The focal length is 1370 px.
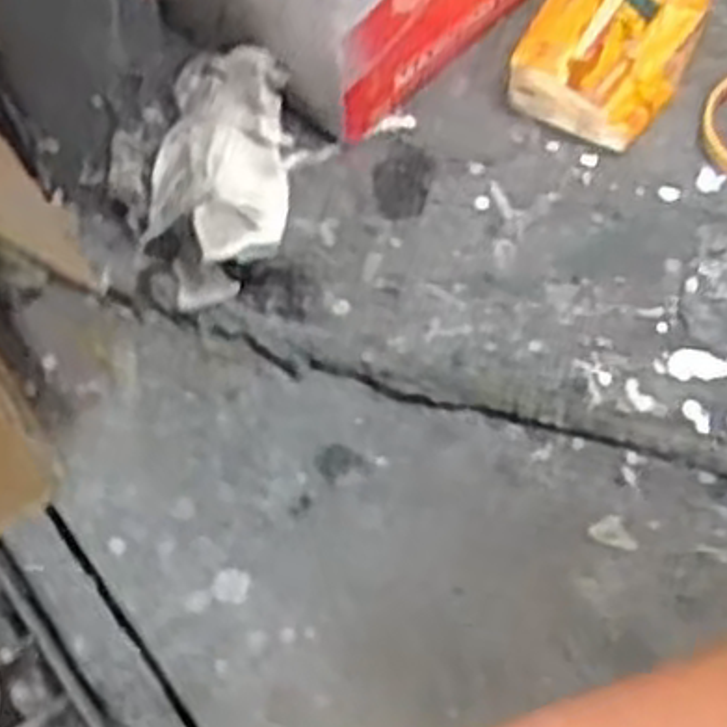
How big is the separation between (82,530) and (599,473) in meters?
0.304

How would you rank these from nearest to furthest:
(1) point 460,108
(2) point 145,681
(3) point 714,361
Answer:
1. (2) point 145,681
2. (3) point 714,361
3. (1) point 460,108

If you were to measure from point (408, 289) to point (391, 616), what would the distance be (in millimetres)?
217

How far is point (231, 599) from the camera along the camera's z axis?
77.3 cm

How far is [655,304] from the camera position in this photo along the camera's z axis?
2.842 ft

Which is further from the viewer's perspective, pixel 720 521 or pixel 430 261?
pixel 430 261

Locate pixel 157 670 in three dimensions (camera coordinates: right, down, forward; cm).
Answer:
(-11.4, 17.0, 76.2)

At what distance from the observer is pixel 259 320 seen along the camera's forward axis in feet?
2.814

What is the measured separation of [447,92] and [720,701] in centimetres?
57.0

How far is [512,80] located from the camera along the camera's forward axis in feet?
3.025

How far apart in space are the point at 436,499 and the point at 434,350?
0.324ft

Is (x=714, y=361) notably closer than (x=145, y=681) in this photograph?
No

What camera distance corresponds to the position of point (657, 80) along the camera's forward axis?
92.7 centimetres

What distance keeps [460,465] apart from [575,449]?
6.9 cm

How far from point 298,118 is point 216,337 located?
167 millimetres

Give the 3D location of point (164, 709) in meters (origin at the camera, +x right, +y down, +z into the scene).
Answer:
(-0.109, 0.189, 0.753)

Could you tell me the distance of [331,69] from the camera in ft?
2.841

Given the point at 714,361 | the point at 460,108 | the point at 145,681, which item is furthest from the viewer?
the point at 460,108

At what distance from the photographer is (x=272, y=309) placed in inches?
34.26

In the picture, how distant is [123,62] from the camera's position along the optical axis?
811mm

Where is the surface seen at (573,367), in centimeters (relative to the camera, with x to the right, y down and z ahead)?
(13.0, 0.2, 84.6)

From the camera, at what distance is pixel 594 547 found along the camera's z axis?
78.9 centimetres
